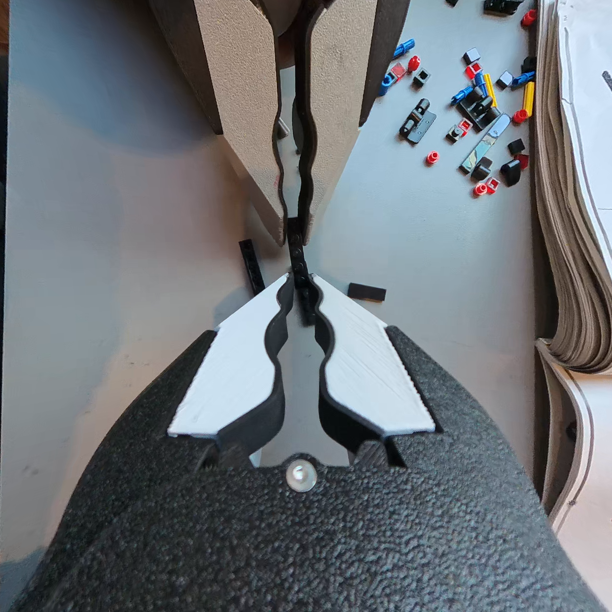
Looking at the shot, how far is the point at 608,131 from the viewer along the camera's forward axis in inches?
6.41

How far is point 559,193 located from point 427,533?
0.212m

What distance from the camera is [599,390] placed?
0.161 m

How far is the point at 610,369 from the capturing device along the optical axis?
0.142m

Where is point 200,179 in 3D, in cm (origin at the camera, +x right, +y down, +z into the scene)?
(-6.7, -8.0, 16.8)

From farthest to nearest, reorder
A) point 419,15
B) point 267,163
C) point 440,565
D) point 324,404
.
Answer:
point 419,15
point 267,163
point 324,404
point 440,565

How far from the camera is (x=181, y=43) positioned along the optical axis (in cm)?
8.9

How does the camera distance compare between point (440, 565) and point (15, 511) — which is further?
point (15, 511)

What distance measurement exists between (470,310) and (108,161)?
25.0cm

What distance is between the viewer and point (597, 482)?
16.0 cm

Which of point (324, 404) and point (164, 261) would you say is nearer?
point (324, 404)

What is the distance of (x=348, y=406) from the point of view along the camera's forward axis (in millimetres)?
69

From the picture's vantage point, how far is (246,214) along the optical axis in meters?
0.170

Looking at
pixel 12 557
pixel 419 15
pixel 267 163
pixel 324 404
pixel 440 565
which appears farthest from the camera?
pixel 419 15

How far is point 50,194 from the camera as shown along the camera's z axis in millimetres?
160

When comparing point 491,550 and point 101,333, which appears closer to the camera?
point 491,550

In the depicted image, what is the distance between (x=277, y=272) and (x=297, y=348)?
5.0cm

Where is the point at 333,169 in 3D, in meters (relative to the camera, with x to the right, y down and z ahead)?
(0.013, -0.066, 0.129)

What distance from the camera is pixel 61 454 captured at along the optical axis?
0.159 meters

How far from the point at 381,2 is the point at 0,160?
22.6 cm

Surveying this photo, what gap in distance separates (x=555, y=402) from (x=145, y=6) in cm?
35.9

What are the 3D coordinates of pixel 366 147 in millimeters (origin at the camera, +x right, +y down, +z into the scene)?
(40, -105, 177)

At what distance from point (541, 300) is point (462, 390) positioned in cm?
16.3
